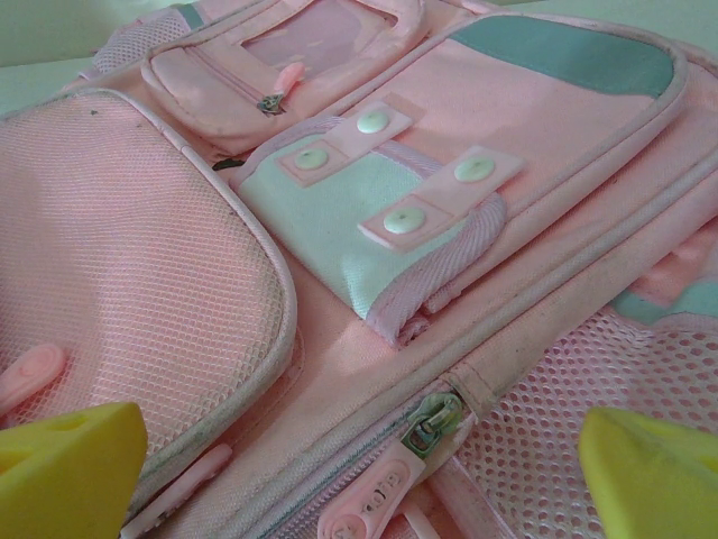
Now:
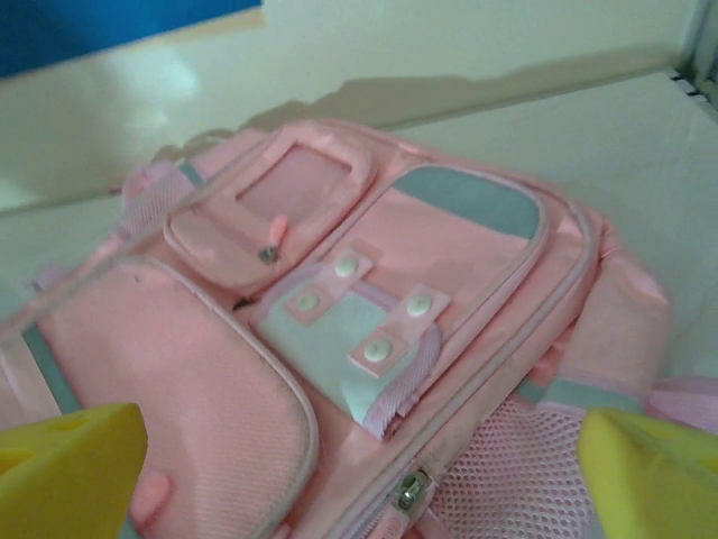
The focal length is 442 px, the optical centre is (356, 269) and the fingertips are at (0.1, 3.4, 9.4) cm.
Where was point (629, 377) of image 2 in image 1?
out of view
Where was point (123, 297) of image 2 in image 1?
[71, 131]
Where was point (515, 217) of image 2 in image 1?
[634, 71]
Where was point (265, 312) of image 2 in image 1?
[252, 167]
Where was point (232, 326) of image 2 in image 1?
[203, 173]
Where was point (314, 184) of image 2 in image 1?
[346, 36]
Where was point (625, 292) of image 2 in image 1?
out of view
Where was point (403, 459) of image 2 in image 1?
[425, 373]
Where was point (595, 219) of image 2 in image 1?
out of view
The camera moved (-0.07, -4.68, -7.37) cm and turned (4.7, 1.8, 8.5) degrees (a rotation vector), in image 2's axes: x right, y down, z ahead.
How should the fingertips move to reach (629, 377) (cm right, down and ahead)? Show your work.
Match in image 1: out of view, so can't triangulate
Estimated depth: about 17.6 cm
Right of the camera: about 11.0 cm
Down from the camera: about 4.4 cm
Offset = (right, down, depth) - fingertips = (11.0, 4.4, 17.6) - (0.1, 3.4, 9.4) = (10.9, 1.0, 8.2) cm
Between the fingers? no
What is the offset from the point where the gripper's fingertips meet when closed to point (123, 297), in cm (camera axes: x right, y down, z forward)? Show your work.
Match in image 1: (71, 131)
Lens distortion: small
Corrected for the turn = (71, 131) rotated by (-4.7, -1.8, -8.5) degrees = (42, 212)
Shift in y = 212 - 297 = -85 px
Pixels from centre = 212 - 269 = -57 px
Depth = (focal length * move down - pixels from centre * move ahead) / shift = (442 * (-4.68) - (-57) * (-7.37)) / (-85) = (-2068.56 - 420.09) / (-85) = -2488.65 / (-85) = 29.3 cm
Right of the camera: about -15.6 cm
Down from the camera: about 1.8 cm
Offset = (right, down, depth) - fingertips = (-15.6, 1.8, 29.3) - (0.1, 3.4, 9.4) = (-15.7, -1.6, 19.9) cm
Between the fingers? no
